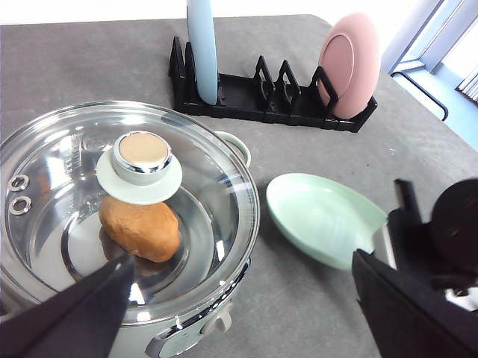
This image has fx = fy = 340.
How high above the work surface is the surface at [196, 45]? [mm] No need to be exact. 143mm
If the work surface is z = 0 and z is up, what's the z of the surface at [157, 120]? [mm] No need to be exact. 136mm
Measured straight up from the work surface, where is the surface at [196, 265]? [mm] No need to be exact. 37mm
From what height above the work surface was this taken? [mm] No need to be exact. 411mm
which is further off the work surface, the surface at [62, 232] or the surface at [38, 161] the surface at [38, 161]
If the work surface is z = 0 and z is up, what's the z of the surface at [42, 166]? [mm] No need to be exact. 115mm
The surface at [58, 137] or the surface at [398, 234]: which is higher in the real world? the surface at [398, 234]
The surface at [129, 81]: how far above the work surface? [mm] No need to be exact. 0mm
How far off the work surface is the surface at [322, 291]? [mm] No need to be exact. 0mm
